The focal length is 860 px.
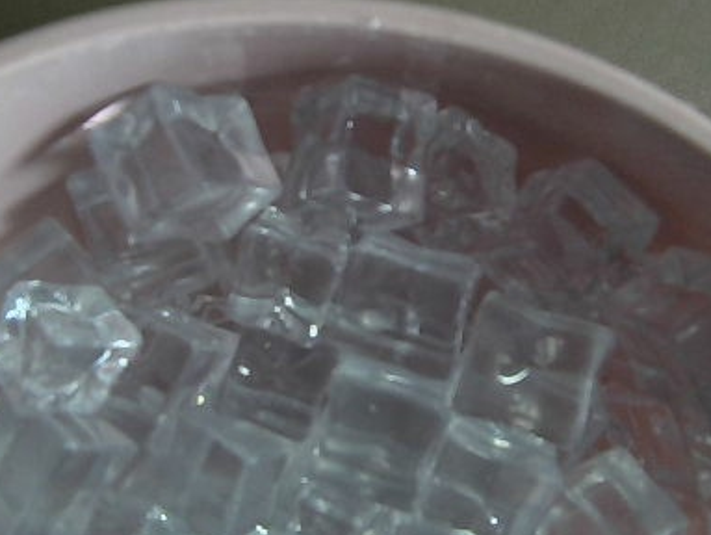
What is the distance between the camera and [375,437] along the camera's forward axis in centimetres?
16.1

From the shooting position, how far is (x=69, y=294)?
161 millimetres

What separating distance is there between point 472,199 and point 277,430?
57mm

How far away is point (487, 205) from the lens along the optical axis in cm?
15.8

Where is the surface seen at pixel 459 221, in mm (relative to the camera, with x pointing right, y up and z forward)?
(19, 8, 158)

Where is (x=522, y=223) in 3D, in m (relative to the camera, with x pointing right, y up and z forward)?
(0.031, 0.008, 0.158)

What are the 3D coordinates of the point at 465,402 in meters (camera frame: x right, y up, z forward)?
(0.020, -0.025, 0.158)

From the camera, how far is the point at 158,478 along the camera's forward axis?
168 millimetres

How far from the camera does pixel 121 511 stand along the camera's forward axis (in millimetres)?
170

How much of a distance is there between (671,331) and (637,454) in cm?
3.1

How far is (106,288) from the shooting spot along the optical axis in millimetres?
166

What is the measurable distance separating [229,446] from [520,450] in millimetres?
55

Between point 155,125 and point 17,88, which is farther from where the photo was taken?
point 155,125

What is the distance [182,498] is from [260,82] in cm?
8.1

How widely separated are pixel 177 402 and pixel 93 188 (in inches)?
1.71

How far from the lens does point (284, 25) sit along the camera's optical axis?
106 mm

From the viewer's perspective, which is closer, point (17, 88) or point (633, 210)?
point (17, 88)

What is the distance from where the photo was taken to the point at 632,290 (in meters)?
0.15

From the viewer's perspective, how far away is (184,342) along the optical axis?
0.17m

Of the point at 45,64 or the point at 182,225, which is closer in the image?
the point at 45,64

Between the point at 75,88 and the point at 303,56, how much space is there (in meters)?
0.04
